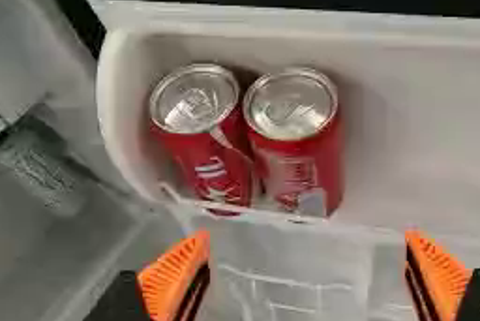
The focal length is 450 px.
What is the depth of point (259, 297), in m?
0.480
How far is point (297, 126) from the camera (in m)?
0.246
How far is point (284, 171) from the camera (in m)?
0.261
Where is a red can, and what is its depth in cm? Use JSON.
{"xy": [291, 106], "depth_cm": 25.3}
